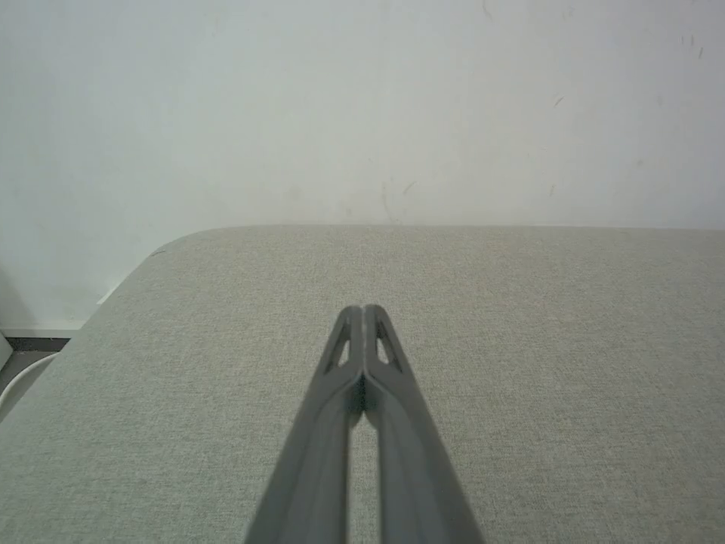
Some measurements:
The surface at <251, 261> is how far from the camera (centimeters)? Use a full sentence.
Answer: From the viewpoint of this photo, the surface at <251, 261> is 40.2 cm away.
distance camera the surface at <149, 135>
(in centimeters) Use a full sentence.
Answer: Seen from the camera, the surface at <149, 135> lies at a depth of 57.1 cm.
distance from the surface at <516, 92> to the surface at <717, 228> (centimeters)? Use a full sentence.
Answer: Measured in 3D, the distance from the surface at <516, 92> to the surface at <717, 228> is 47.0 cm.
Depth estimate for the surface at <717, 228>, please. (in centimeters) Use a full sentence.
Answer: The surface at <717, 228> has a depth from the camera of 62.2 cm.
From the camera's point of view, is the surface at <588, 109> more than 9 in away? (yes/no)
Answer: yes
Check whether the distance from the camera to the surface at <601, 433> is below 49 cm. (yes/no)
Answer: yes
